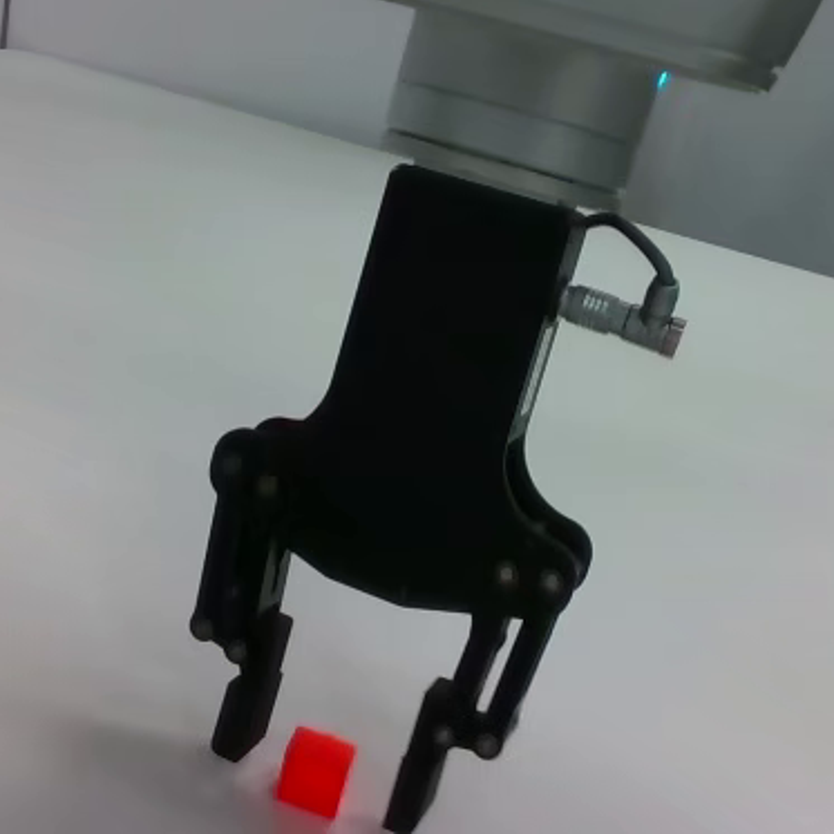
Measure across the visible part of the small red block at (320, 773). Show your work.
Real size ≈ 1.6 cm
Edge pixels: (283, 762), (347, 781)
Size in the image = √((347 - 283)² + (781 - 762)²) = 67 px
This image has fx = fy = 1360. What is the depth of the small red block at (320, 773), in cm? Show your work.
Distance = focal length · real size / size in the image = 1360 · 1.6 / 67 = 32.5 cm
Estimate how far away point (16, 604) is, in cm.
36.4
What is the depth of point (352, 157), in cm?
76.7
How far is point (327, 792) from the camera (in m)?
0.319
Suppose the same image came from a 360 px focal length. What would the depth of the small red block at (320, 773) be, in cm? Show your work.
Distance = focal length · real size / size in the image = 360 · 1.6 / 67 = 8.6 cm
